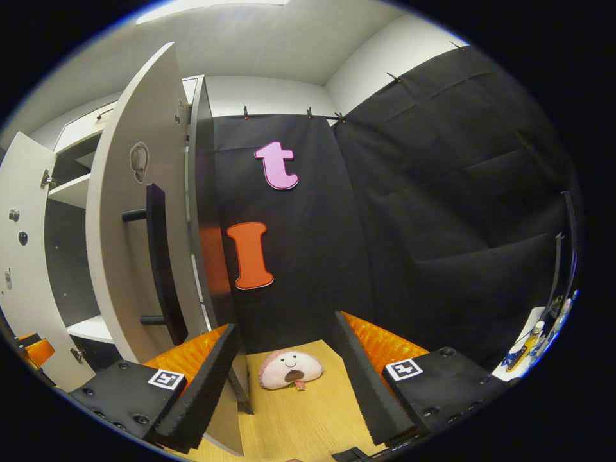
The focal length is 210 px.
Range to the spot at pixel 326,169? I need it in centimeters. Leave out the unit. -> 99.4
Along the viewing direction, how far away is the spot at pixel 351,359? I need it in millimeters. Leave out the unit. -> 96
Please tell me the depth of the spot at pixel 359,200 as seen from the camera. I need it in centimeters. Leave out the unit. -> 101.2
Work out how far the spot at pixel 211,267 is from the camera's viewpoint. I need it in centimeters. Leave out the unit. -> 39.6
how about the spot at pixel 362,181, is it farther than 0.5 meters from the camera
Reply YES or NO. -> YES
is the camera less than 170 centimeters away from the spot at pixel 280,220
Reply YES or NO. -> YES
